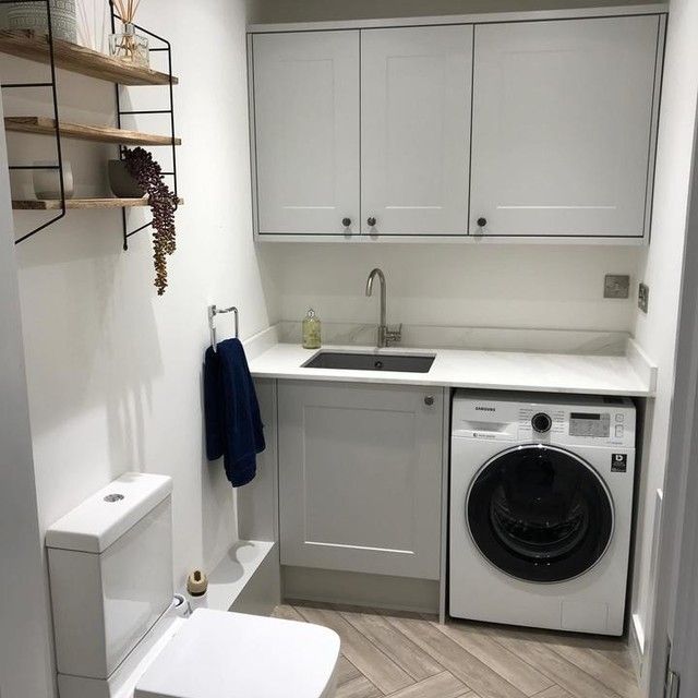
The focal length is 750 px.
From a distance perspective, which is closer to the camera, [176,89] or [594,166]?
[176,89]

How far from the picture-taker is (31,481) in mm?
786

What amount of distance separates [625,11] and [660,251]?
0.88 metres

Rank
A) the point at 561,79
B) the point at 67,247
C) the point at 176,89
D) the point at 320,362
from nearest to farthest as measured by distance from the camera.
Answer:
the point at 67,247
the point at 176,89
the point at 561,79
the point at 320,362

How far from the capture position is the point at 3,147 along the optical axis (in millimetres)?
725

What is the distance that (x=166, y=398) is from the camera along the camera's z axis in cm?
233

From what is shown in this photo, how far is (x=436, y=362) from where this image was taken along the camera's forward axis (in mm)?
3012

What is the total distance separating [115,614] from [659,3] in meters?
2.69

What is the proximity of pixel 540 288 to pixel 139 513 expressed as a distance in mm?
2015

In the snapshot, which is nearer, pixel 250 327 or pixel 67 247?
pixel 67 247

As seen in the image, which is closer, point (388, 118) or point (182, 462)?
point (182, 462)

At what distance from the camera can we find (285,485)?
2.95m

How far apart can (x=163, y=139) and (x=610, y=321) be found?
2.05 metres

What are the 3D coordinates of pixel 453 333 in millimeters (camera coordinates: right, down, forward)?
(462, -70, 3326)

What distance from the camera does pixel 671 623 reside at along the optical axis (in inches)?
29.9

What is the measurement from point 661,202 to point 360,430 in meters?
1.34

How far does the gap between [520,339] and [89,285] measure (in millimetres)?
1977

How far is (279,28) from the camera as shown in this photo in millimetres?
2938

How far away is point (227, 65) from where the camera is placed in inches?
109

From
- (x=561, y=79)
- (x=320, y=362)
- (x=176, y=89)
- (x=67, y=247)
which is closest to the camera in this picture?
(x=67, y=247)

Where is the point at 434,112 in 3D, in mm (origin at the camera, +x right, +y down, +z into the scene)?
(329, -908, 2881)

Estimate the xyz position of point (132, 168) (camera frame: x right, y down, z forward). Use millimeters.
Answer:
(-546, -455, 1889)

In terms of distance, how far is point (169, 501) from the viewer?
2.08 meters
